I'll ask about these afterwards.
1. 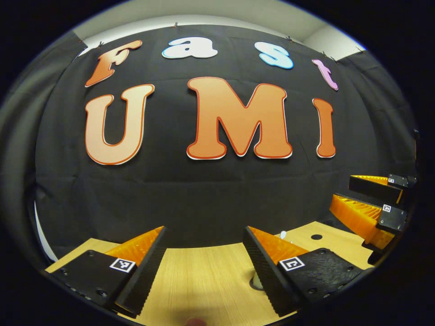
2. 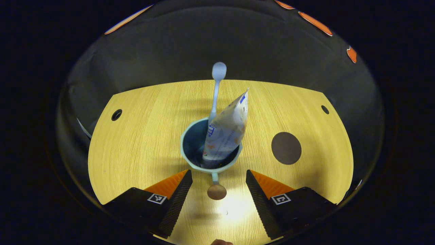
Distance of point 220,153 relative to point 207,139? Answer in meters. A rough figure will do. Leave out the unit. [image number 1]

0.06

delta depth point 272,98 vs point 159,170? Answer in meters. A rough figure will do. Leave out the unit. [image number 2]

0.14

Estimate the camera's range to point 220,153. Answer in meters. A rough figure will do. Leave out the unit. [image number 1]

0.44

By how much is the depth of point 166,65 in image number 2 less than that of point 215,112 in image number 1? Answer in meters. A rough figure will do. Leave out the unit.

0.13

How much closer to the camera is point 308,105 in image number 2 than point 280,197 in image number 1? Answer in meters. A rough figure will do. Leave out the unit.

0.13

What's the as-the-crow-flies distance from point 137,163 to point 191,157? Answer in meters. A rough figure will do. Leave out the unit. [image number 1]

0.17

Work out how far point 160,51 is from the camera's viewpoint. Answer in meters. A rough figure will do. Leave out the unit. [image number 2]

0.23

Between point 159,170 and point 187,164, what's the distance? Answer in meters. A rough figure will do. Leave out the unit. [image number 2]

0.08

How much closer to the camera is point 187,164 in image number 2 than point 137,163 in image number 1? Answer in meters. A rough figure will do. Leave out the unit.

0.16

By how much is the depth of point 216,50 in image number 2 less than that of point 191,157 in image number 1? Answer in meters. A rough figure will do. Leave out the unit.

0.17

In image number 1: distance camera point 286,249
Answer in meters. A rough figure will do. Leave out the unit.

0.07

